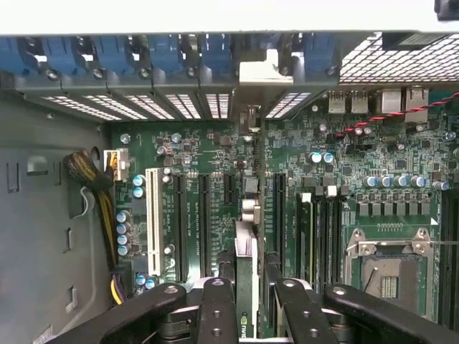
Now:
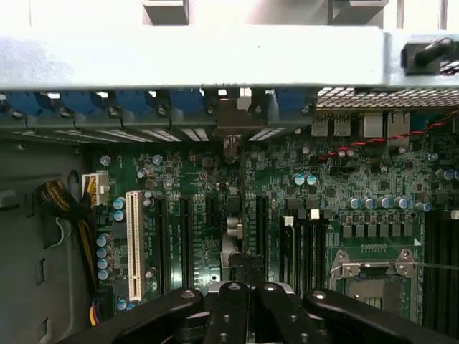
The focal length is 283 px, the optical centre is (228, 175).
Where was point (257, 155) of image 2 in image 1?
[274, 133]
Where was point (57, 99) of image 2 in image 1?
[91, 61]
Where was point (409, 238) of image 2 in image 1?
[426, 217]
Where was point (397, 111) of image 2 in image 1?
[416, 87]
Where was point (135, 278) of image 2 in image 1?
[154, 253]
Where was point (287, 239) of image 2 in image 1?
[305, 215]
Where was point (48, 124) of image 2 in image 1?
[81, 85]
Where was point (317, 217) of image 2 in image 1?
[334, 194]
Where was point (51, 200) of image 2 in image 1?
[78, 168]
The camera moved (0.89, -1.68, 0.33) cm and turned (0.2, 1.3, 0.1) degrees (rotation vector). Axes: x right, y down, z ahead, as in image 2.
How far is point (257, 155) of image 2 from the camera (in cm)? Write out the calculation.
Same point in image 1: (274, 133)
Lens distortion: small
With the camera's turn undone = (274, 133) rotated by (-0.2, -1.3, -0.1) degrees = (267, 134)
Disparity in y = 134 - 155 = -21 px
Pixels from centre = 134 - 175 = -41 px
Depth = (focal length · move down - pixels from centre · move ahead) / disparity = (283 · (-1.68) - (-41) · 0.33) / (-21) = (-475.44 - (-13.53)) / (-21) = -461.91 / (-21) = 22.0 cm
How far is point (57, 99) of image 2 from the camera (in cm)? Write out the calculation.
Same point in image 1: (91, 61)
Lens distortion: small
With the camera's turn undone = (91, 61) rotated by (-0.2, -1.3, -0.1) degrees = (83, 61)
Disparity in y = 61 - 99 = -38 px
Pixels from centre = 61 - 175 = -114 px
Depth = (focal length · move down - pixels from centre · move ahead) / disparity = (283 · (-1.68) - (-114) · 0.33) / (-38) = (-475.44 - (-37.62)) / (-38) = -437.82 / (-38) = 11.5 cm
